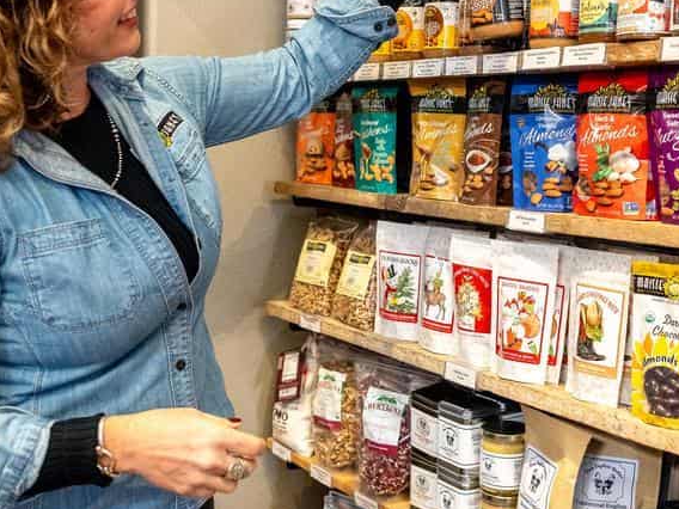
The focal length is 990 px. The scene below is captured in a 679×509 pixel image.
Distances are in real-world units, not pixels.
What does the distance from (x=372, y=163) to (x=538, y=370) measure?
0.78 m

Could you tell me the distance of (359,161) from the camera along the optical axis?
2.67 m

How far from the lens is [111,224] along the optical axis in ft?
5.10

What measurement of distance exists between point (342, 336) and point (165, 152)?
3.54 ft

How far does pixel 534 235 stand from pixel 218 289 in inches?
41.1

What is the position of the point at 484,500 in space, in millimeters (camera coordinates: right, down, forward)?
(332, 560, 2261)

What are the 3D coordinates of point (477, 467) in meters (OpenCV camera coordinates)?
(0.32, 0.50, 2.32)

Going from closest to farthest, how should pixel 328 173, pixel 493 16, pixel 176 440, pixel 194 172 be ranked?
1. pixel 176 440
2. pixel 194 172
3. pixel 493 16
4. pixel 328 173

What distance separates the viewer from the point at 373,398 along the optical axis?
8.50 feet

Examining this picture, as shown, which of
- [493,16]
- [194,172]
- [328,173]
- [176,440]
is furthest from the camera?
[328,173]

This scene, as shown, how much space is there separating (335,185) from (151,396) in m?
1.26

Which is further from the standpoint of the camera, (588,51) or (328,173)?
(328,173)

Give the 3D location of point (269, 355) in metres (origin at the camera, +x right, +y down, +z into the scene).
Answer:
(-0.21, 0.31, 3.08)

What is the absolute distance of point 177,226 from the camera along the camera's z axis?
5.38 feet

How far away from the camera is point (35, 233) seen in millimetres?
1481

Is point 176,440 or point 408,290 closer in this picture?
point 176,440

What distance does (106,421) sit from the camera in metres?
1.41

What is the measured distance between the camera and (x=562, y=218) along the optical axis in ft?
6.60

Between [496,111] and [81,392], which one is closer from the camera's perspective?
[81,392]

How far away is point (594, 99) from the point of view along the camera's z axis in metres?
1.98

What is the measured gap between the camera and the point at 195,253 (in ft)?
5.47

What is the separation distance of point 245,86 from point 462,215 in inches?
22.8

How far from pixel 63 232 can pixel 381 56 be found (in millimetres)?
1255
